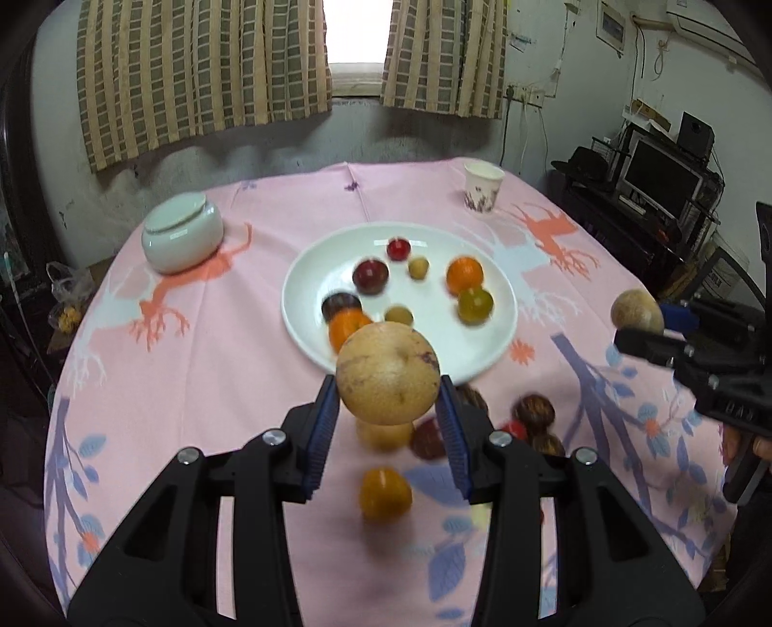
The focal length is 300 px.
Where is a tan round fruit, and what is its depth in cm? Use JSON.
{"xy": [387, 373], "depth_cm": 9.9}
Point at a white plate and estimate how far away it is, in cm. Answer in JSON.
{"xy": [467, 351], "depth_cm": 29.1}
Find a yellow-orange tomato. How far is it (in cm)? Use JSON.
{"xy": [384, 493], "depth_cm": 17.3}
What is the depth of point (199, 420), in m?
0.221
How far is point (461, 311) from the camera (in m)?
0.304
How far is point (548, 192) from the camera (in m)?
1.310
